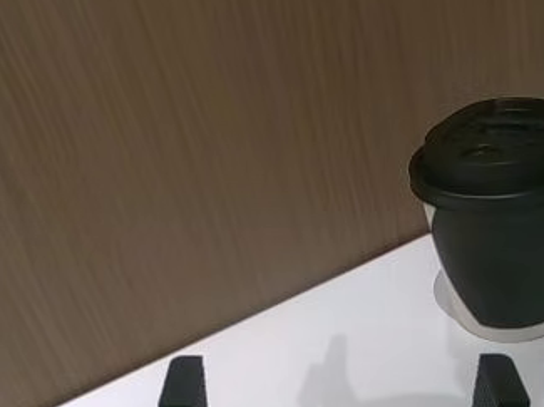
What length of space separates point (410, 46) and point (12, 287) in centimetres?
26.8

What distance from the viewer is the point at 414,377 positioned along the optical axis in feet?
1.09

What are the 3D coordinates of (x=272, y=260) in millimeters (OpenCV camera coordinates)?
(0, 36, 416)

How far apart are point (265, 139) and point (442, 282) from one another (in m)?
0.14

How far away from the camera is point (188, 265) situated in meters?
0.39

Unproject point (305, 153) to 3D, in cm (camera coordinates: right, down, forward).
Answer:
(2.1, -3.0, 40.0)

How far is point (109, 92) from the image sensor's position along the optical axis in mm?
344

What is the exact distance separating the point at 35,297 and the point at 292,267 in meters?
0.15

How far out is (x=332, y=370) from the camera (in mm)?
353

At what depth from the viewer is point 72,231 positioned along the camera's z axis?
1.181ft

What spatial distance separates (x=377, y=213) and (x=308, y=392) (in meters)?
0.14

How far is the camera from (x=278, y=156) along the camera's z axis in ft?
1.29

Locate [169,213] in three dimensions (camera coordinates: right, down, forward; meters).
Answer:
(-0.057, 0.006, 0.378)

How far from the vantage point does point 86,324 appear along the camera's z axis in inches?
14.97

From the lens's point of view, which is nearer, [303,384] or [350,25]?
[303,384]

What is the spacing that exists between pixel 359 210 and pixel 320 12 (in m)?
0.13

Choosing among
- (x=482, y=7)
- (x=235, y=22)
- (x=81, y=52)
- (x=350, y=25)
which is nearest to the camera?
(x=81, y=52)

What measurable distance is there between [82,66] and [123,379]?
0.18 meters

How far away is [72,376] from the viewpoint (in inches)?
15.27

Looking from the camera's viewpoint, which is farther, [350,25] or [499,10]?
[499,10]

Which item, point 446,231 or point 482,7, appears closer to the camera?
point 446,231

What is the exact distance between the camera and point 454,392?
0.32 metres

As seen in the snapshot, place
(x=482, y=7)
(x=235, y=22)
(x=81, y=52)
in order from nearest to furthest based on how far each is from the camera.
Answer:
1. (x=81, y=52)
2. (x=235, y=22)
3. (x=482, y=7)
